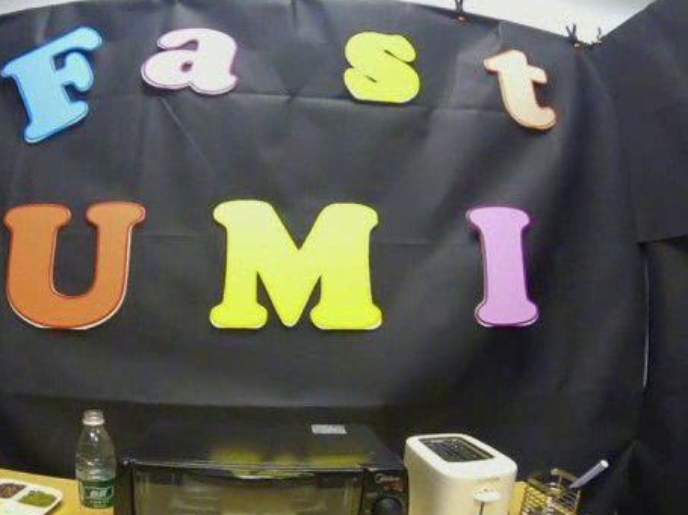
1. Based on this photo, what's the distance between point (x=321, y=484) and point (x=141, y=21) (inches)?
About 46.7 in apart.
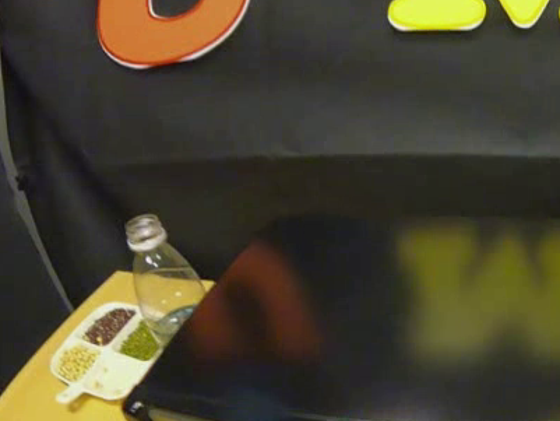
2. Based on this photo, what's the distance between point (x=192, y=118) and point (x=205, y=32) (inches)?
About 5.0 in apart.
